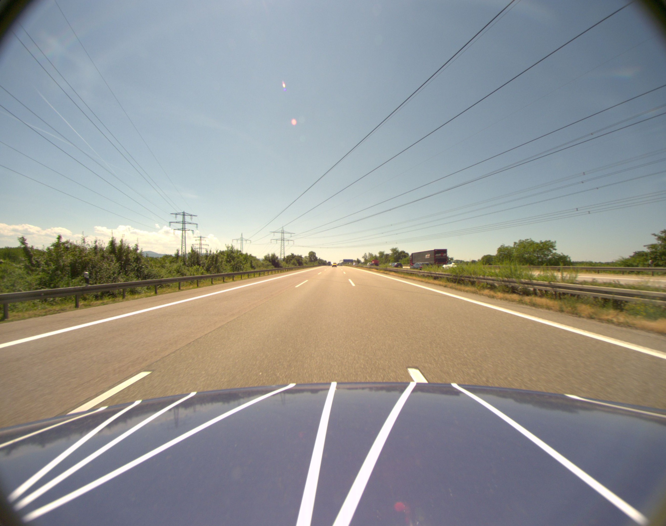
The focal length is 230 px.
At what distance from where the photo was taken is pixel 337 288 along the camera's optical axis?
1480cm

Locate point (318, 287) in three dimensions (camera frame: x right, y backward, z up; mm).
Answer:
(-1030, -15753, -1450)

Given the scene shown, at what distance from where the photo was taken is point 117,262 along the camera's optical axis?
15.9 metres

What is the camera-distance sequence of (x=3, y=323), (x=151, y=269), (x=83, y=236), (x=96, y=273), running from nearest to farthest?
(x=3, y=323) < (x=96, y=273) < (x=83, y=236) < (x=151, y=269)

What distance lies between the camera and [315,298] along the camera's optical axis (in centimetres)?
1079

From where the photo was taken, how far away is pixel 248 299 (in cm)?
1105

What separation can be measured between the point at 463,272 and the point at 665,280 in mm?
16162

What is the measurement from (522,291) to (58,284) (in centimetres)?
2139

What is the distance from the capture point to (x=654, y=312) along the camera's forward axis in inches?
213

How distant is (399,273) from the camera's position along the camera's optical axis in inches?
1085

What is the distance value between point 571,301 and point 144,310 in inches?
558

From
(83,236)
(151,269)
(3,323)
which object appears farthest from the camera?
(151,269)

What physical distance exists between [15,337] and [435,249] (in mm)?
48727

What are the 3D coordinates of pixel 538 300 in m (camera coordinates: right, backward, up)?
(7.35, -8.39, -1.27)

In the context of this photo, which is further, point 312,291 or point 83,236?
point 83,236

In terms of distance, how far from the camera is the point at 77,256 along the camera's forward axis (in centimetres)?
1252

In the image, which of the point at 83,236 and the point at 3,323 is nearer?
the point at 3,323

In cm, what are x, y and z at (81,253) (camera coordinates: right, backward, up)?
(-1386, -1280, 66)

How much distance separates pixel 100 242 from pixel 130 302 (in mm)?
8617

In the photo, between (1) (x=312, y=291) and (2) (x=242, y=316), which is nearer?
(2) (x=242, y=316)

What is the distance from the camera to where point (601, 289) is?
21.9 ft

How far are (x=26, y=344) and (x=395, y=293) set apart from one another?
12161 mm

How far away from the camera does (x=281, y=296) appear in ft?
39.0
